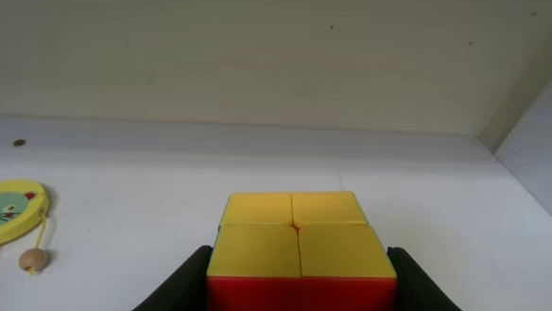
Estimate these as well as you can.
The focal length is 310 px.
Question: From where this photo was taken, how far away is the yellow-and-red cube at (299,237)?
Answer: approximately 0.087 m

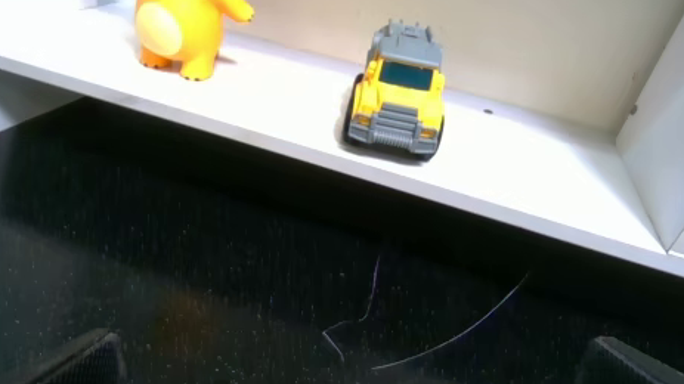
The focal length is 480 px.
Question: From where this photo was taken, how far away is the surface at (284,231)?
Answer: approximately 0.385 m

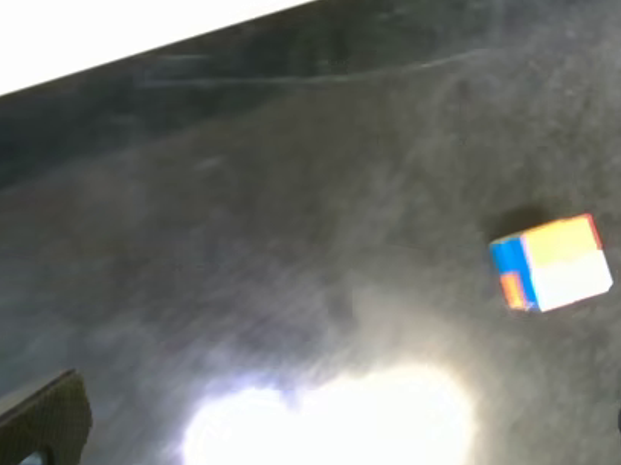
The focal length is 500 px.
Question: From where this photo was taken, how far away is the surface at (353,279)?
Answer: approximately 0.361 m

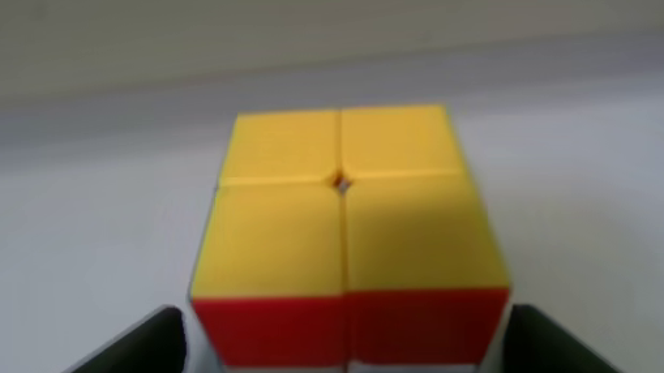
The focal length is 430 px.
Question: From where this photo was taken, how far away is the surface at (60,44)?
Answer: approximately 0.207 m

